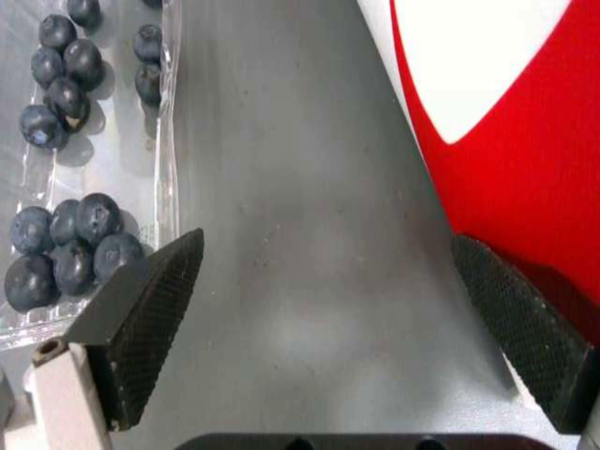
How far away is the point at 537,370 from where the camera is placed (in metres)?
0.080

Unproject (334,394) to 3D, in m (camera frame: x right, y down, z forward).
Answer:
(0.015, 0.056, 0.137)

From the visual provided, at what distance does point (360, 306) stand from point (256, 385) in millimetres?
56

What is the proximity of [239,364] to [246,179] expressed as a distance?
0.072 m

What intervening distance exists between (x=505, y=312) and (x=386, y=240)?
65 millimetres

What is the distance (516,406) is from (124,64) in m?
0.254

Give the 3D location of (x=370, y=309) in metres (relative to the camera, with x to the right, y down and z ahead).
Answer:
(0.033, 0.029, 0.145)

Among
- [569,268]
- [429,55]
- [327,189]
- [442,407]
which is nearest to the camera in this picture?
[569,268]

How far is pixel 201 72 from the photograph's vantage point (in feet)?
0.608

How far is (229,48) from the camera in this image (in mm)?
188

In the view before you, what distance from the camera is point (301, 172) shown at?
0.164 metres

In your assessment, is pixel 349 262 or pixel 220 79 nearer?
pixel 349 262

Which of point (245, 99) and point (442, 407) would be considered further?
point (245, 99)

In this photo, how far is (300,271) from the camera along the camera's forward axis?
0.151m

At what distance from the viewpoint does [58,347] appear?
65 millimetres

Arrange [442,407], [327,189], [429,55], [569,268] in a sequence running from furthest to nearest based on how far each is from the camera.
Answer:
[327,189] → [442,407] → [429,55] → [569,268]

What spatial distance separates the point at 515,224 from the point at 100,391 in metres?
0.118

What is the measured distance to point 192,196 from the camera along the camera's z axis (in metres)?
0.165

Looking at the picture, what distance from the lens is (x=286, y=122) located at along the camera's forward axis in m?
0.172

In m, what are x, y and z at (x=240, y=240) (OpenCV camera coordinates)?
(-0.032, 0.005, 0.158)

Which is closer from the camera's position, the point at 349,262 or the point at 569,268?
the point at 569,268

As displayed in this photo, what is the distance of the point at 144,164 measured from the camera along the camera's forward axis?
6.82 inches
